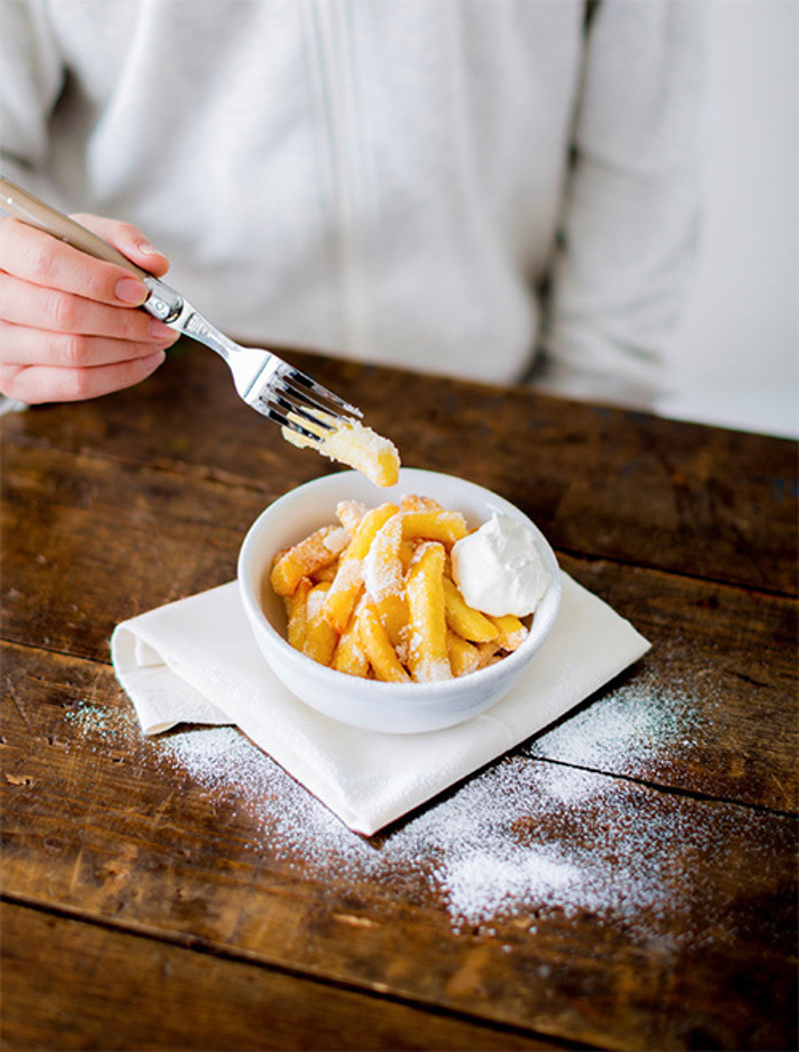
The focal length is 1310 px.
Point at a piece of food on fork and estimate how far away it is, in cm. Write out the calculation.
Location: (345, 443)
Edges: (288, 416), (398, 469)
Size in the image = sqrt((398 - 288)**2 + (469 - 416)**2) = 122 px
Actual size ~ 5.2 cm
Depth = focal length * actual size / size in the image = 1310 * 5.2 / 122 = 55.8 cm
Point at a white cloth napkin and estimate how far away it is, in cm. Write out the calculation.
Location: (328, 752)
Edges: (122, 685), (639, 656)
Size in the image = sqrt((639 - 122)**2 + (685 - 656)**2) = 518 px
Actual size ~ 21.8 cm
Depth = focal length * actual size / size in the image = 1310 * 21.8 / 518 = 55.1 cm
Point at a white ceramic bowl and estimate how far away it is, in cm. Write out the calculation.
Location: (373, 693)
Edges: (251, 529), (507, 689)
Size in the image = sqrt((507 - 251)**2 + (689 - 529)**2) = 302 px
Actual size ~ 12.0 cm
Depth = focal length * actual size / size in the image = 1310 * 12.0 / 302 = 52.1 cm
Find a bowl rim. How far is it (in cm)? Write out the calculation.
Location: (381, 685)
Edges: (237, 569), (556, 617)
Size in the image = sqrt((556 - 237)**2 + (617 - 569)**2) = 323 px
Actual size ~ 12.6 cm
Depth = focal length * actual size / size in the image = 1310 * 12.6 / 323 = 51.1 cm
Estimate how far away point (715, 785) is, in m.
0.538
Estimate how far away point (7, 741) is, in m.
0.537
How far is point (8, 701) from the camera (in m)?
0.553
